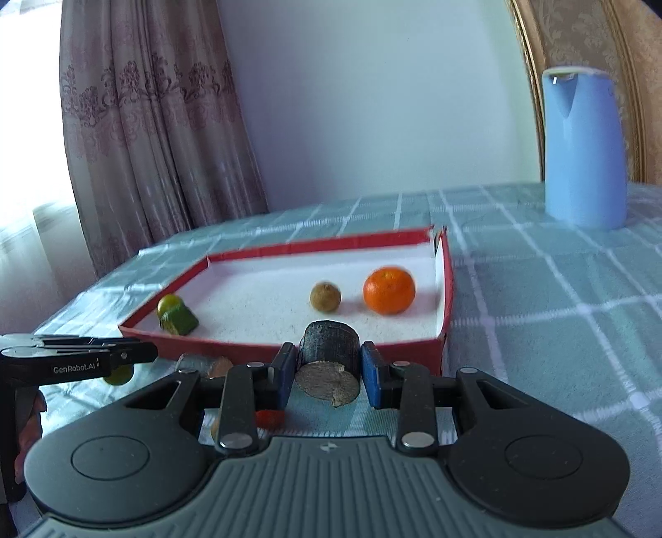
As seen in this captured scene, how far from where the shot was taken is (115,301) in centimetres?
44.3

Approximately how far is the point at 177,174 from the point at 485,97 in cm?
117.4

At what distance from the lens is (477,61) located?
2.494 ft

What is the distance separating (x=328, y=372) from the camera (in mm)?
120

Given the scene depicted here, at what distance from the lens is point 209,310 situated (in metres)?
0.337

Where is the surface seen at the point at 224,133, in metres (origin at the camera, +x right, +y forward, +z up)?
(-0.479, 1.268, 0.661)

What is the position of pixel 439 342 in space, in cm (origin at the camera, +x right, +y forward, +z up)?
(6.4, 16.7, -3.8)

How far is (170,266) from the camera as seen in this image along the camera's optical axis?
0.546 meters

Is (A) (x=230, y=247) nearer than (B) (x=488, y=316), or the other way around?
(B) (x=488, y=316)

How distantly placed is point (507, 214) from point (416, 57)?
813 mm

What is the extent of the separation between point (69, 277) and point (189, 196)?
57.0cm

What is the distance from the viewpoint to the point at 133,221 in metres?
0.944

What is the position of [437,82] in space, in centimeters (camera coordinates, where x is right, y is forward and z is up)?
(37.8, 87.5, 67.4)

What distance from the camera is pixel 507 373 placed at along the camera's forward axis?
16.7 cm

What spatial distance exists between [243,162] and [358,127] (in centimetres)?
60.1

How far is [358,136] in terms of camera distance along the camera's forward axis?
1.121 meters

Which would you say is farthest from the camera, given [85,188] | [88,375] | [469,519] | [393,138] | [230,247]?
[393,138]

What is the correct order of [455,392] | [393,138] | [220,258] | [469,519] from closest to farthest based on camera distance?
[469,519]
[455,392]
[220,258]
[393,138]

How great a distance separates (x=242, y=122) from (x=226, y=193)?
1.192 feet

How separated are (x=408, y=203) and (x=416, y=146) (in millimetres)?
596

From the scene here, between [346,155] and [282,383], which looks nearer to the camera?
[282,383]

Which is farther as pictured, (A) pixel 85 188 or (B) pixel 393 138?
(B) pixel 393 138

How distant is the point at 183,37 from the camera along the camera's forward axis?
96.2 cm
